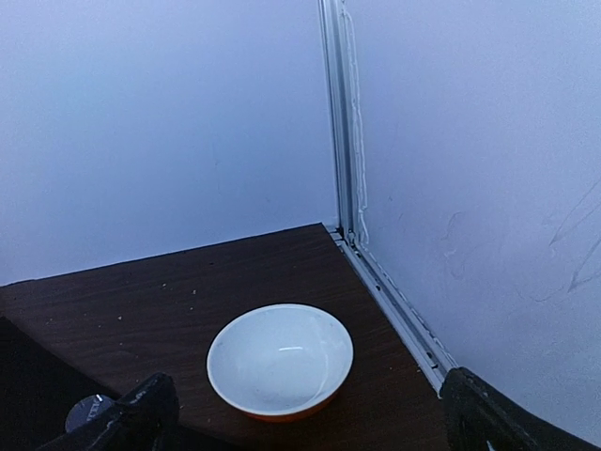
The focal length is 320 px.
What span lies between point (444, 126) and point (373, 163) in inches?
7.29

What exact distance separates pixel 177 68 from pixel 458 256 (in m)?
0.444

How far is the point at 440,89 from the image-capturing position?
0.831 ft

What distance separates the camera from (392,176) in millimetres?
398

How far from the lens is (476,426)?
0.226ft

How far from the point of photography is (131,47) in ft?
1.231

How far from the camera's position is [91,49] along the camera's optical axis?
0.357m

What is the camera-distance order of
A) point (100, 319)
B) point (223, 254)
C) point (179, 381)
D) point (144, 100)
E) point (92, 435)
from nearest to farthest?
point (92, 435), point (179, 381), point (100, 319), point (144, 100), point (223, 254)

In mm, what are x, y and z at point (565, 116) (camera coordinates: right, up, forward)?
(151, 62, 135)

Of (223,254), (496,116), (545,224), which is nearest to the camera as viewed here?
(545,224)

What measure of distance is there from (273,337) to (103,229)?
383mm

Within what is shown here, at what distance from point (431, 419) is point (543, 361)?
10.1cm

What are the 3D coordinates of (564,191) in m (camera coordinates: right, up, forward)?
(0.159, 0.020, 0.150)

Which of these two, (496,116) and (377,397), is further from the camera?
(377,397)

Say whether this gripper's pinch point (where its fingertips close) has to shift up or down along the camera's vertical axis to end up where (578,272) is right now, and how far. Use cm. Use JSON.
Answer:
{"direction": "up", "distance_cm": 2.5}

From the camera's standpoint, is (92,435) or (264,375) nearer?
(92,435)

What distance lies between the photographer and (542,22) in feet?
0.412

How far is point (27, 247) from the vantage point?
0.445 m

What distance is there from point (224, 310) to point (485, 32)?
1.269 ft

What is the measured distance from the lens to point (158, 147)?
44.9cm

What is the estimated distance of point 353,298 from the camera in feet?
1.220

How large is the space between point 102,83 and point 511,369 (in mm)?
608

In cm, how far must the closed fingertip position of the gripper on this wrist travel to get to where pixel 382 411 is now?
18.4

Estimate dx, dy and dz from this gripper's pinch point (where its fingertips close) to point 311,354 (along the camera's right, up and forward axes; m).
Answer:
(0.004, -0.063, 0.178)

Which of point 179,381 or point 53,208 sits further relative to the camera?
point 53,208

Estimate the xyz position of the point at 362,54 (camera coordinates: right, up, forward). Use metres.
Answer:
(0.079, 0.230, 0.388)

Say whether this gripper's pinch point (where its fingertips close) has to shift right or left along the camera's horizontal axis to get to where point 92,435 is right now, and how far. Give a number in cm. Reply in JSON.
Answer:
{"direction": "left", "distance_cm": 5.2}
